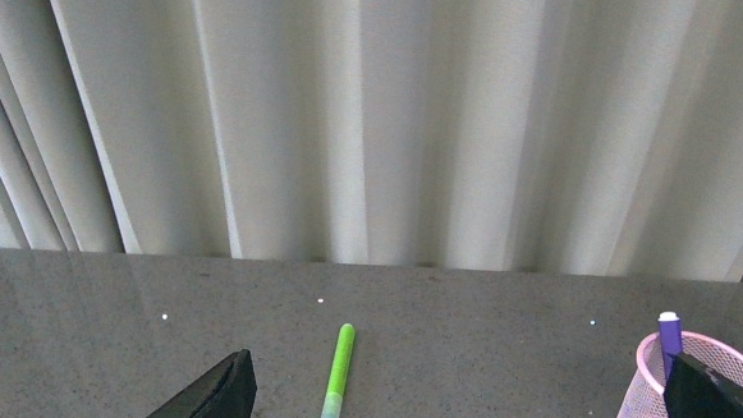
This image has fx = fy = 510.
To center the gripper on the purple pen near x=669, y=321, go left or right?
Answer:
Right.
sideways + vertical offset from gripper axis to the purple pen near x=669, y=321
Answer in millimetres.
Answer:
Right by 188 mm, then down by 158 mm.
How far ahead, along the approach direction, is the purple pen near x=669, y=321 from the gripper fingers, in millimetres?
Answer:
Roughly 232 mm.
